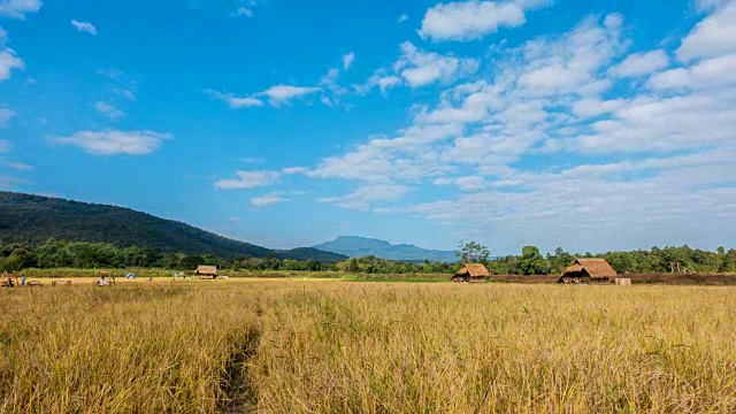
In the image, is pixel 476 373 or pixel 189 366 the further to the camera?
pixel 189 366

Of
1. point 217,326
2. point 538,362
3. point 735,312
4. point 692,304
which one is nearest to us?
point 538,362

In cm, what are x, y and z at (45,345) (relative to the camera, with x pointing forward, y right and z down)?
(454, -389, 167)

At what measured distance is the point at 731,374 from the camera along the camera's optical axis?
3156 millimetres

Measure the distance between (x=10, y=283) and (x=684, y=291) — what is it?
42947mm

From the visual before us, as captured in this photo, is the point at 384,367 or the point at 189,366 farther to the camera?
the point at 189,366

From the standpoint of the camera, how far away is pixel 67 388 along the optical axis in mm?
2875

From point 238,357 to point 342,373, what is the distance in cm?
366

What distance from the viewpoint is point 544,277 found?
2635 inches

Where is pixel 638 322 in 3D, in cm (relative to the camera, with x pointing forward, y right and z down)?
(615, 442, 189)

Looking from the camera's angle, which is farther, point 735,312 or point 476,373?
point 735,312

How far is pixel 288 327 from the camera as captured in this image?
6.61 meters

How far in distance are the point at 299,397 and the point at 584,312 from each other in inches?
272

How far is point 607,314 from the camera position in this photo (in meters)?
7.48

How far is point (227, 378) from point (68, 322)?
147 inches

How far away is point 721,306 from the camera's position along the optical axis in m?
9.36

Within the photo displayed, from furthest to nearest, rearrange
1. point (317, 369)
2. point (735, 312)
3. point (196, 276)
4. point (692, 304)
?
point (196, 276), point (692, 304), point (735, 312), point (317, 369)

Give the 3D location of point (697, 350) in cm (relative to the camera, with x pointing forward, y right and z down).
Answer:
(381, 334, 145)

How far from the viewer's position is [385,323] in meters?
6.21

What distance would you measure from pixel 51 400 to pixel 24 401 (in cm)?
37

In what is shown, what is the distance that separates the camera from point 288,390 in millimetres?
3090

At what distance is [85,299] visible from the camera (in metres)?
13.7

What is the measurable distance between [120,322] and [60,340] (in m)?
1.43
